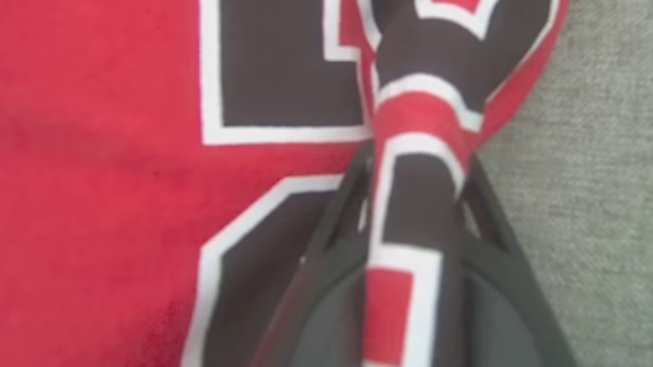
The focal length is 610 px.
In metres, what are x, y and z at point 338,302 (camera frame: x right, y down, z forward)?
(0.002, 0.013, 0.070)

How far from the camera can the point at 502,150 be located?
0.105 meters

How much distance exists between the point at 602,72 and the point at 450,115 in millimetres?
44

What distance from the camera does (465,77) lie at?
7.9 centimetres

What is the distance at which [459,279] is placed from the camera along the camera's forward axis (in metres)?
0.071

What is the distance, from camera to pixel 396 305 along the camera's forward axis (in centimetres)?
6.9

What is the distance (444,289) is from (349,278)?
0.43 inches

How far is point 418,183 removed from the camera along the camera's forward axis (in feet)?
0.237

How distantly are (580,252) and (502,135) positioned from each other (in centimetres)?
2.4

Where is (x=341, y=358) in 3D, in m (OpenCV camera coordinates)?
(0.002, 0.019, 0.068)

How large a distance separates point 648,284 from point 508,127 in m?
0.034

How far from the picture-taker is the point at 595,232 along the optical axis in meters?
0.099

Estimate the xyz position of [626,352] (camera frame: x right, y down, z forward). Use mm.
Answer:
(47, 27, 95)

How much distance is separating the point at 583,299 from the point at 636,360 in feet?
0.038

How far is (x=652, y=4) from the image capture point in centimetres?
10.2

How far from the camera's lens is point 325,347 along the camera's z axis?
0.221ft

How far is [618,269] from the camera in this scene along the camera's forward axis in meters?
0.097
